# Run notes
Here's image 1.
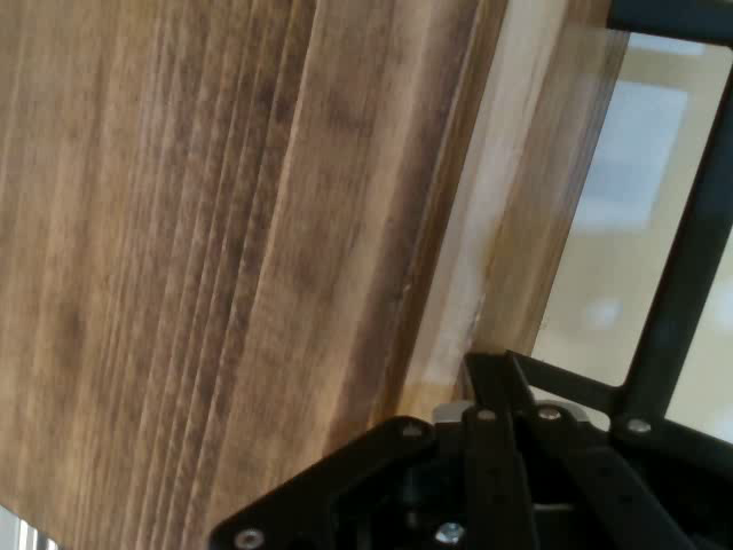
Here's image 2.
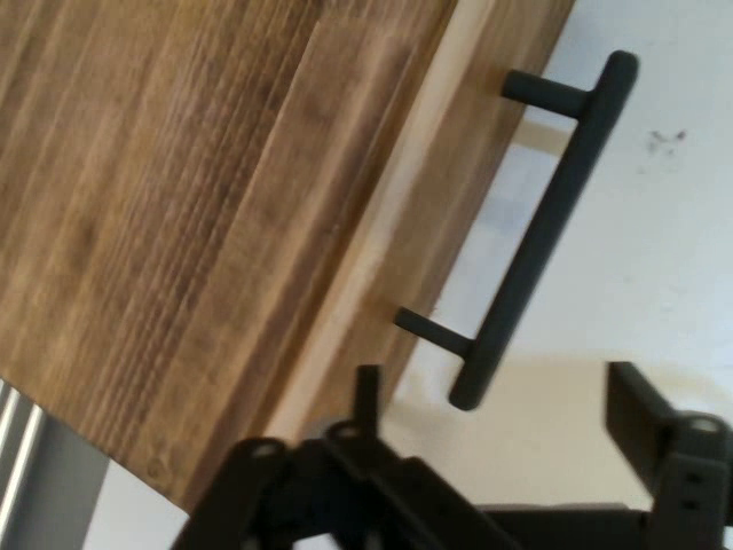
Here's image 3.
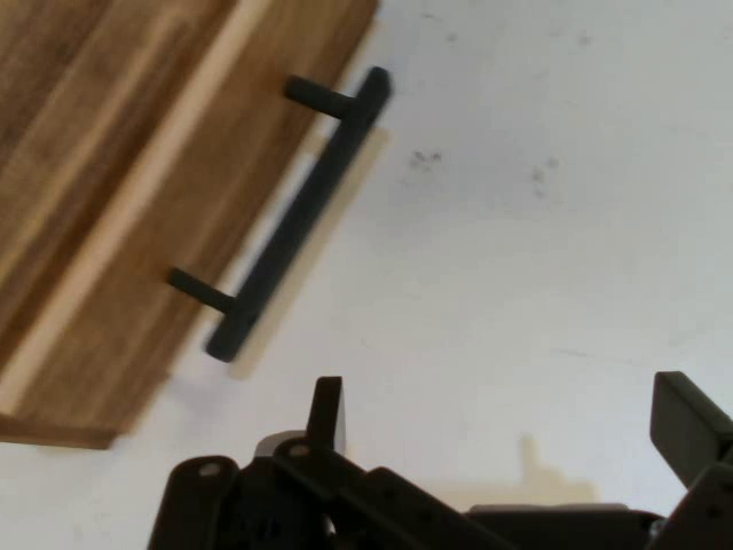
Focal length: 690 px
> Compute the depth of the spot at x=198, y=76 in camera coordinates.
33.9 cm
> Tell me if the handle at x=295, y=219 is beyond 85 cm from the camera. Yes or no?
No
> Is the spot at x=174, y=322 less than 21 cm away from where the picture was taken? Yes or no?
No
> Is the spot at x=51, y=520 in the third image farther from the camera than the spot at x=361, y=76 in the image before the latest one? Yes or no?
Yes
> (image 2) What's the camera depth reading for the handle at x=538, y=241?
31.8 cm
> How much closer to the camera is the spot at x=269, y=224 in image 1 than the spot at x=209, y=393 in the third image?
21.4 cm
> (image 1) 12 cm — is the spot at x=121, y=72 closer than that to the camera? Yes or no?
No
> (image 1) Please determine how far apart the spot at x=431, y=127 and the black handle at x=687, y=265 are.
9.6 cm
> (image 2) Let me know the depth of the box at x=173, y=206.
31.7 cm
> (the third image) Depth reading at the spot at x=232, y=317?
35.4 cm
